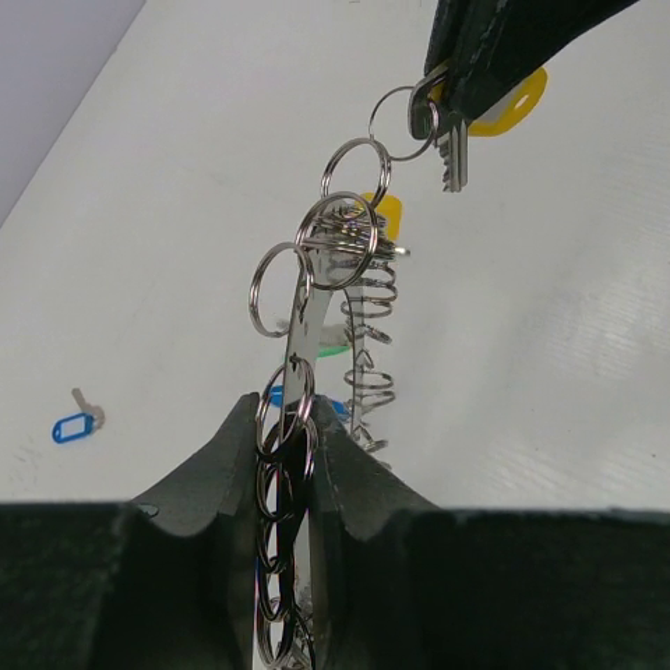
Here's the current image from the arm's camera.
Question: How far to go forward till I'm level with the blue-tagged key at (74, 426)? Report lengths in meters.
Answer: 0.174 meters.

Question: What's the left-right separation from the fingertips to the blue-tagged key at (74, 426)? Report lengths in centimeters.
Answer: 19.5 centimeters to the left to line up with the blue-tagged key at (74, 426).

